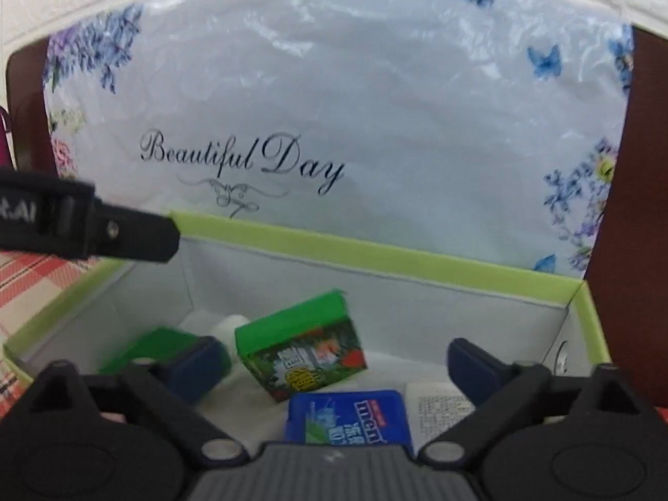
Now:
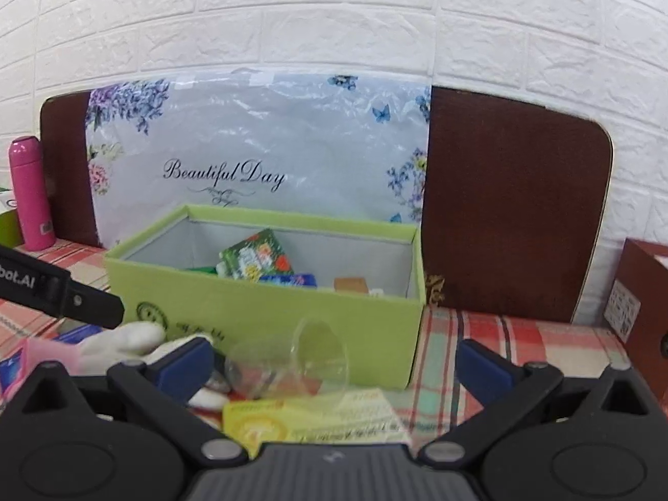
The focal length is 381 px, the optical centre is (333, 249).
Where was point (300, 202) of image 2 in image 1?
[373, 217]
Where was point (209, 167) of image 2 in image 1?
[208, 144]
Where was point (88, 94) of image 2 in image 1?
[47, 41]
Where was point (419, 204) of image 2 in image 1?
[589, 240]
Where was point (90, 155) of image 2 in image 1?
[51, 126]
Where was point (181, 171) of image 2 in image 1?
[165, 150]
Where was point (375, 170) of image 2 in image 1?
[524, 170]
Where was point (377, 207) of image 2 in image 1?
[518, 239]
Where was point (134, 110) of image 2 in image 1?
[95, 56]
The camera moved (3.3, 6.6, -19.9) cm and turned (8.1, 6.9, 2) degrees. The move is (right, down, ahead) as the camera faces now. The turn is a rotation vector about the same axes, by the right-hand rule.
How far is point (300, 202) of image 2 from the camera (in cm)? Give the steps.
Same point in image 1: (373, 217)
Lens distortion: small
Without the rotation = (373, 217) rotated by (-8.1, -6.9, -2) degrees = (327, 270)
Parallax in y = 270 - 202 = 68 px
Pixels from centre = 270 - 249 = 21 px
Depth = (focal length · move down - pixels from centre · move ahead) / parallax = (381 · 6.6 - 21 · (-19.9)) / 68 = (2514.6 - (-417.9)) / 68 = 2932.5 / 68 = 43.1 cm
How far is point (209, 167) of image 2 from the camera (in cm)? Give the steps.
Same point in image 1: (208, 144)
Lens distortion: too large to triangulate
Depth by eye ≈ 44.1 cm
